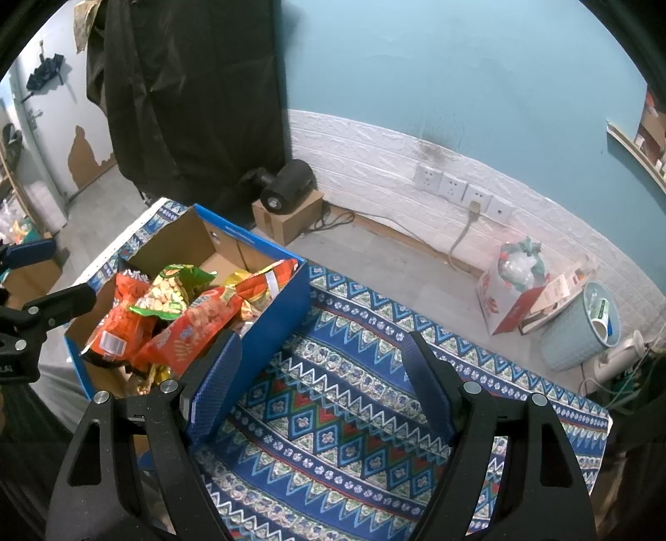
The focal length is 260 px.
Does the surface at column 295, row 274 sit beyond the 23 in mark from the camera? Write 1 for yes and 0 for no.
0
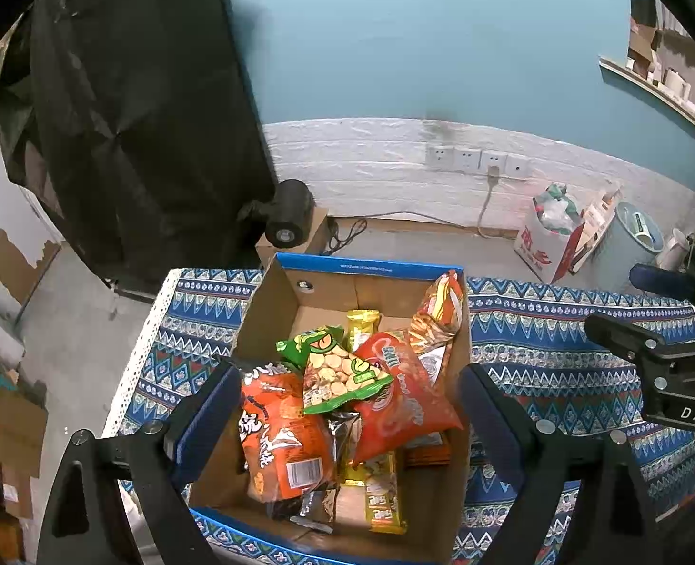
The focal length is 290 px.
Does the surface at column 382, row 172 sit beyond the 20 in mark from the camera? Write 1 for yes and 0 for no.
1
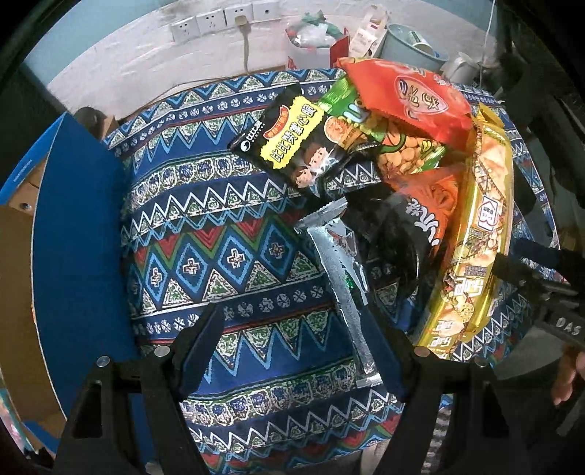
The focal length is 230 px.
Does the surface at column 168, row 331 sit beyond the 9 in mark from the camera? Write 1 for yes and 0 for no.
0
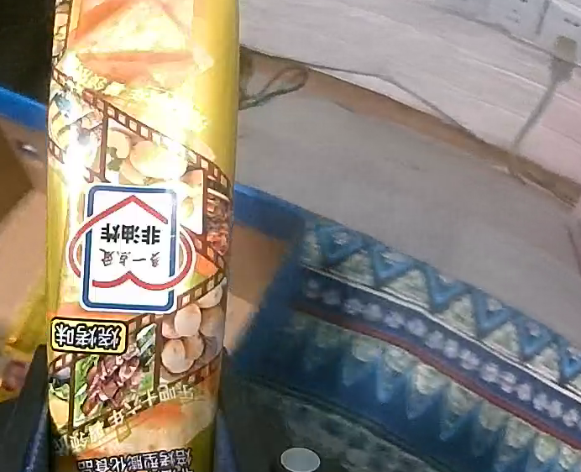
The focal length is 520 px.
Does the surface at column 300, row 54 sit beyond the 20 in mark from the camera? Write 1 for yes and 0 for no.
1
